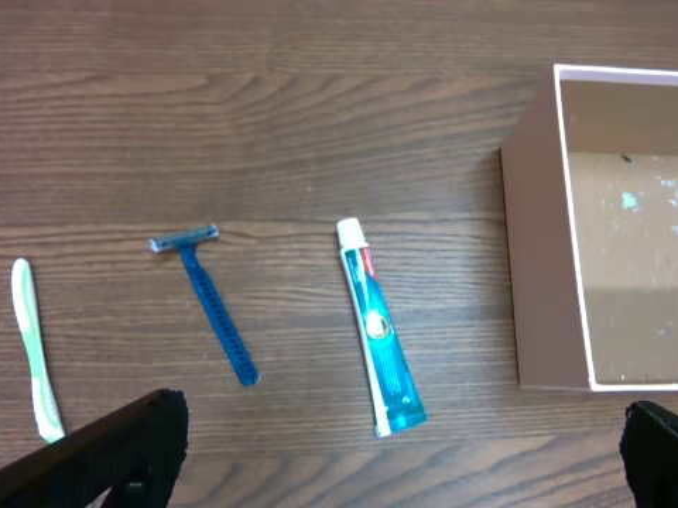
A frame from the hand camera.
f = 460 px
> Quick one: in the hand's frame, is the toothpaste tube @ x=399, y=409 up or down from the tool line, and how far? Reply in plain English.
In the gripper's own frame, the vertical correction needed to align with the toothpaste tube @ x=399, y=409 is 5.8 inches down.
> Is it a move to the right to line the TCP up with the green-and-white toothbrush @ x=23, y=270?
nope
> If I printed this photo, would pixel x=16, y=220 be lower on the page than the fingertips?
Nope.
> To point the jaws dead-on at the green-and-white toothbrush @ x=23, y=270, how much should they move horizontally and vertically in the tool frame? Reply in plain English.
The gripper should go 9.7 inches left and 2.6 inches down.
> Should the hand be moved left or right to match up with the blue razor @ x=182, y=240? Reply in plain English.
Confirmed: left.
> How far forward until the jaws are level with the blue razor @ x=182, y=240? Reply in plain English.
Roughly 8.1 inches ahead of the tips.
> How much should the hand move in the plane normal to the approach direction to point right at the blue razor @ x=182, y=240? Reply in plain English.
To line the gripper up with the blue razor @ x=182, y=240 in its own frame, it should move 5.7 inches left and 2.1 inches down.
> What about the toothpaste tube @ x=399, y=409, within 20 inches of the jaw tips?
yep
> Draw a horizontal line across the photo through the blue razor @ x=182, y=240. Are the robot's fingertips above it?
Nope.
